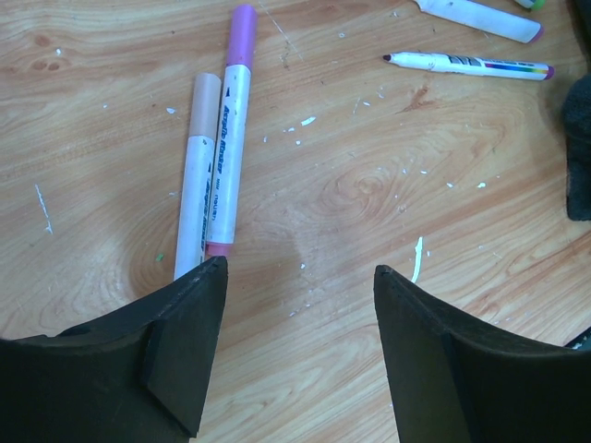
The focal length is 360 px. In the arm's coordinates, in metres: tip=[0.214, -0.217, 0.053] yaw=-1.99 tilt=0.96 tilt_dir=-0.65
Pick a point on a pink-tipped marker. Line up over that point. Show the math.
Pink-tipped marker: at (243, 31)
Spot straight below the gripper: (273, 263)
Offset right in the image ≈ -0.023 m
Offset up in the image ≈ 0.112 m
Image right, in the arm's axes = (cos(yaw), sin(yaw)) = (cos(-1.99), sin(-1.99)) = (-0.407, -0.913)
Image up, in the arm's axes = (-sin(yaw), cos(yaw)) = (0.913, -0.407)
Move = offset right × image right + offset up × image up = -0.023 × (-0.407, -0.913) + 0.112 × (0.913, -0.407) = (0.112, -0.025) m
New position = tip + move = (0.214, -0.217) + (0.112, -0.025) = (0.326, -0.242) m
Length of the move = √(0.112² + (-0.025)²) = 0.115 m
Lined up before the move (within 0.02 m)? 0.115 ≥ 0.02, so no
